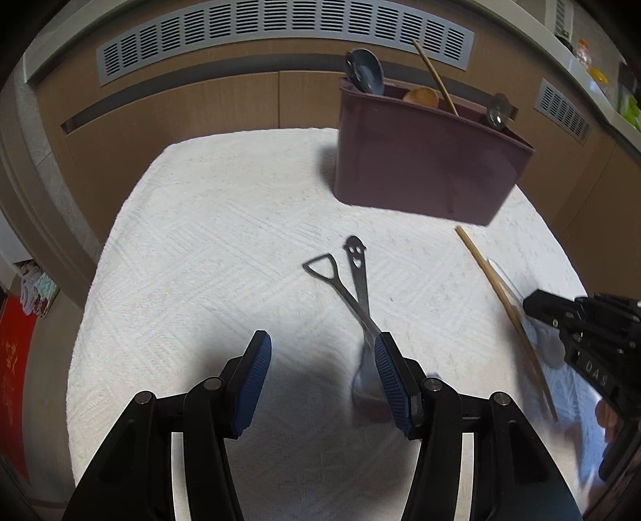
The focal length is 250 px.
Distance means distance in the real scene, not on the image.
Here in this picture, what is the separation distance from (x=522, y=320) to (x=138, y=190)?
0.404 meters

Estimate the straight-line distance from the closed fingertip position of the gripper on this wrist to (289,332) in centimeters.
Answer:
2.3

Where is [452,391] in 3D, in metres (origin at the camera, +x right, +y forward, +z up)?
(0.045, 0.069, -0.042)

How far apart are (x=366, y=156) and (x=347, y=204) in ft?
0.169

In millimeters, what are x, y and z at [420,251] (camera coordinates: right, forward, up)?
(80, 190, 16)

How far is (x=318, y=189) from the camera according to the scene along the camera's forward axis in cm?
22.8

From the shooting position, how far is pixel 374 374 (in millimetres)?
130

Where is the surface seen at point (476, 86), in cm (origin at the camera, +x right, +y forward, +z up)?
(25.8, 26.0, 30.6)

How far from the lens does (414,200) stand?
0.673 feet

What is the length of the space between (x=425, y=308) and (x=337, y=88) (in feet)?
1.049

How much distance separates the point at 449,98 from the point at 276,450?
11.29 inches

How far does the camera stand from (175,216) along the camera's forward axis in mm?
193

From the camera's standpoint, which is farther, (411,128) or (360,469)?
(411,128)

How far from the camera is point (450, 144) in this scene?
0.510ft

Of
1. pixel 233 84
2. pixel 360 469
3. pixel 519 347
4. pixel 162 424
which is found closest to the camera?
pixel 162 424

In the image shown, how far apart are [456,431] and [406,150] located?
18.2 centimetres

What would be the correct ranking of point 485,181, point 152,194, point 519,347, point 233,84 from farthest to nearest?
point 233,84 → point 152,194 → point 485,181 → point 519,347

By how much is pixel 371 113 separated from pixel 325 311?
0.459 feet

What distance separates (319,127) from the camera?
0.334 meters

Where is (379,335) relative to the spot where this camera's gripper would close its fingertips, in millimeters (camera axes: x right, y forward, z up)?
(28, -20, 4)

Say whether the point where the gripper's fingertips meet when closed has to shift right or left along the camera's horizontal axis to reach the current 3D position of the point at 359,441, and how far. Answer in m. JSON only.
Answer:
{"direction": "right", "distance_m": 0.021}

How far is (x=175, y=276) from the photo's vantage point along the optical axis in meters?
0.158

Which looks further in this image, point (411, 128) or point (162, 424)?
point (411, 128)

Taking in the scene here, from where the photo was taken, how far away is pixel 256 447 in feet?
0.333

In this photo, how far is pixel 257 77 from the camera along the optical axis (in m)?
0.258

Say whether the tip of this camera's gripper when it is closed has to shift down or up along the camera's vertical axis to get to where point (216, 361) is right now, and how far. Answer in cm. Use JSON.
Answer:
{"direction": "down", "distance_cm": 1.8}

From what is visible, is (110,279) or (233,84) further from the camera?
(233,84)
